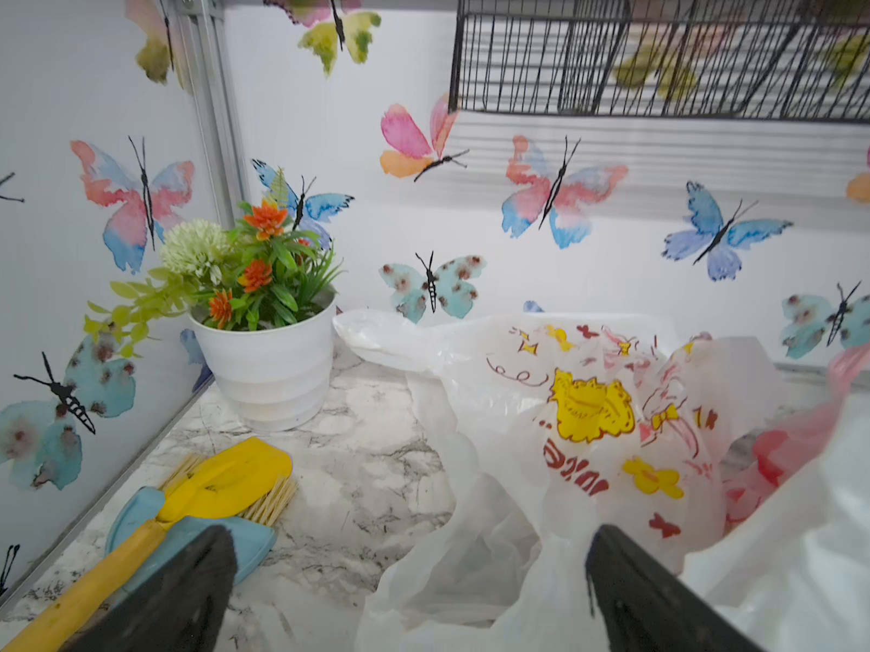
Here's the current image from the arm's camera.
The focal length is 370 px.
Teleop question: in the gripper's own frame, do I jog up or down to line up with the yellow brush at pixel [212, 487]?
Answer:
Down.
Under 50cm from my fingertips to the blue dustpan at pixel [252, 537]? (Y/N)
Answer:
Y
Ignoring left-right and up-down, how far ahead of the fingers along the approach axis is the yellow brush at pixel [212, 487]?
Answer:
Approximately 0.138m.
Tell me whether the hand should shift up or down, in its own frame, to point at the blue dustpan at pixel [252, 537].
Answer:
Down.
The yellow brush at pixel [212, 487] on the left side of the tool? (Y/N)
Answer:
Y
